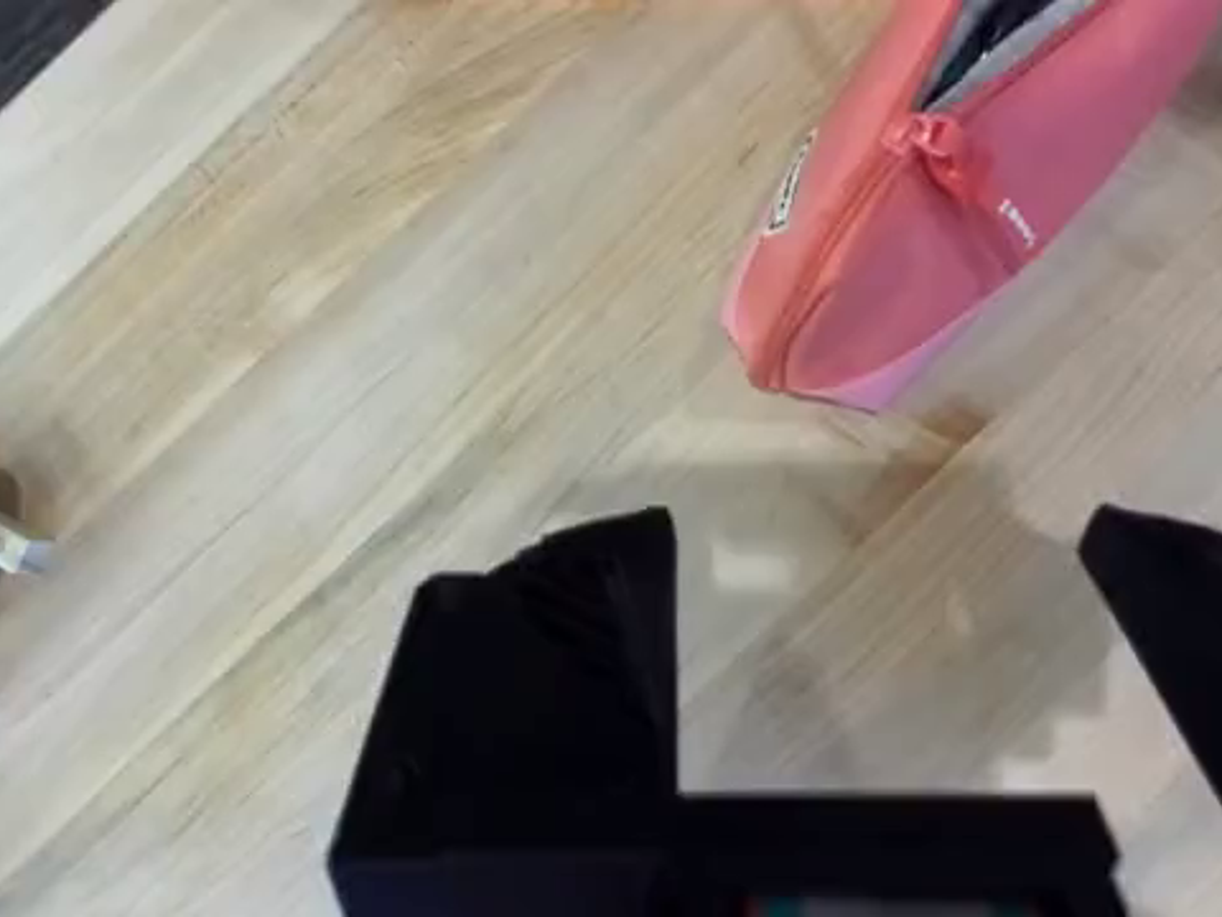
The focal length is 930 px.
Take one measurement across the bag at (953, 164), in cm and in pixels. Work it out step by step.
Actual span ≈ 8.6 cm
Opposite edges: (851, 85), (1050, 239)
Span in the image = √((1050 - 851)² + (239 - 85)²) = 252 px
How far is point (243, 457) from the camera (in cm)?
39.5
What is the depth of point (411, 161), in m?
0.399
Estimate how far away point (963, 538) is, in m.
0.356
